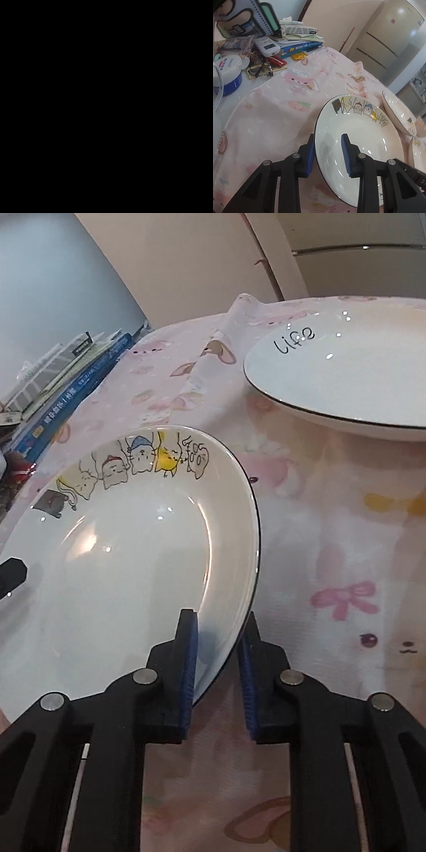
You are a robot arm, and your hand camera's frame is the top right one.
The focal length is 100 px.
In this image, the depth of the pink tablecloth at pixel (276, 118) is roughly 137 mm.
The camera sees the spot at pixel (367, 74) at a depth of 432 mm.
By my estimate, the remote at pixel (266, 43) is 177 mm from the camera.
The spot at pixel (308, 120) lies at roughly 156 mm from the camera.
Of the spot at pixel (255, 147) and the spot at pixel (360, 26), the one nearer the lens is the spot at pixel (255, 147).
Comparing how far the spot at pixel (297, 37) and the spot at pixel (384, 173) are from the camera, the farther is the spot at pixel (297, 37).
The spot at pixel (364, 157) appears at a camera distance of 70 mm.
